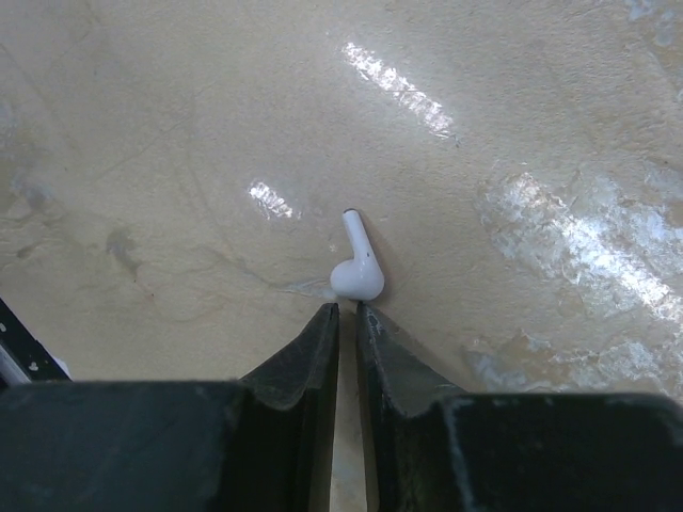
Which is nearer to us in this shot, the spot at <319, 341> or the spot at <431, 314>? the spot at <319, 341>
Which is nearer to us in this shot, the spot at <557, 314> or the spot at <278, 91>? the spot at <557, 314>
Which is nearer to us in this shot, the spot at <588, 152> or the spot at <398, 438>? the spot at <398, 438>
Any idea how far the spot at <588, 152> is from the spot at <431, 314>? 0.071m
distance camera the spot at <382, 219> 0.149m
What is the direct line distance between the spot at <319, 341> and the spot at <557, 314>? 0.080m
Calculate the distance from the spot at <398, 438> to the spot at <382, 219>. 0.107m
